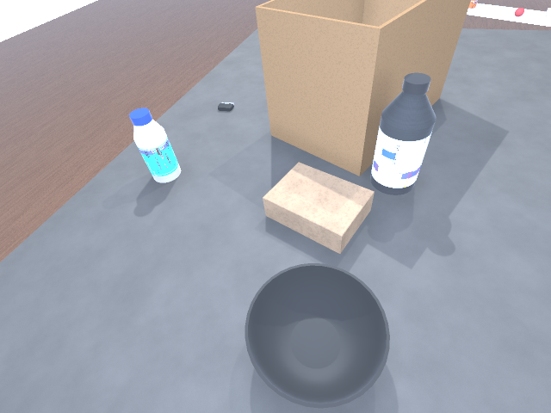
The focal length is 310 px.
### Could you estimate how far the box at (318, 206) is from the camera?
0.413 metres

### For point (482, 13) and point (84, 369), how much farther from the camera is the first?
1.330 metres

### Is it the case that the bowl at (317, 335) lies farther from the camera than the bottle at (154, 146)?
no

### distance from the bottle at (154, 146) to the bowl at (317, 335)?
0.366 metres

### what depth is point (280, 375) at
0.299 metres

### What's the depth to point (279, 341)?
0.332 metres

